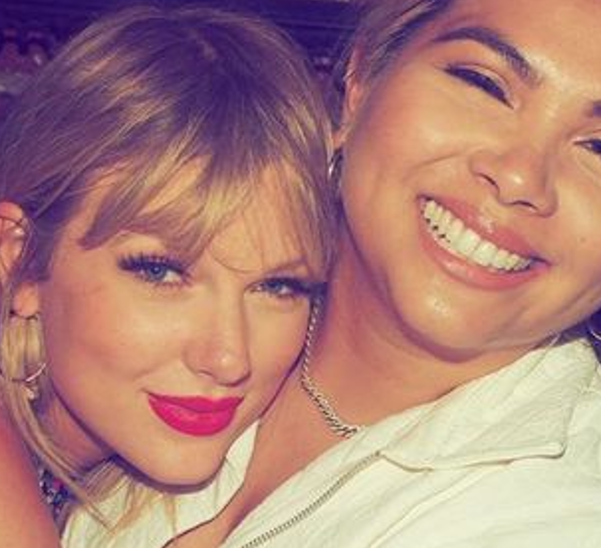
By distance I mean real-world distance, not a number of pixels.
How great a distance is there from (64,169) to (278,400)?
1.50 feet

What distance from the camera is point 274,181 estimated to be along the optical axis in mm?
1482

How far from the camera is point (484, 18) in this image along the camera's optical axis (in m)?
1.48

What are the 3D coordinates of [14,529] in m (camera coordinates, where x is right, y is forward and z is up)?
(-0.30, 1.36, -0.27)

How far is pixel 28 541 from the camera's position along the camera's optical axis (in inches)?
53.8

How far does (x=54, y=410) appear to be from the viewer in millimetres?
1615

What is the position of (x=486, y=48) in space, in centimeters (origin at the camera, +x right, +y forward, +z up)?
(20, 145, 24)

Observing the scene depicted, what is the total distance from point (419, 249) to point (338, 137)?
22 cm

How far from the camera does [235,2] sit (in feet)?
6.81

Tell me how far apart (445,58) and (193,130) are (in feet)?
0.94

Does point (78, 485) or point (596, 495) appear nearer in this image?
point (596, 495)

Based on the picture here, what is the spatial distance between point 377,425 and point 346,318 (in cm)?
18

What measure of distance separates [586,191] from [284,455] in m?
0.51

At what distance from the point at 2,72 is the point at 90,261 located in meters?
1.01

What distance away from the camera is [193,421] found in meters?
1.48

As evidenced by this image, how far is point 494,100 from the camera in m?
1.45

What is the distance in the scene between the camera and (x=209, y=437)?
58.8 inches

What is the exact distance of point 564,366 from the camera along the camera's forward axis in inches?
60.3

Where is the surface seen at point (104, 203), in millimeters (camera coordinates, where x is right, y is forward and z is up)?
(-214, 1449, 76)
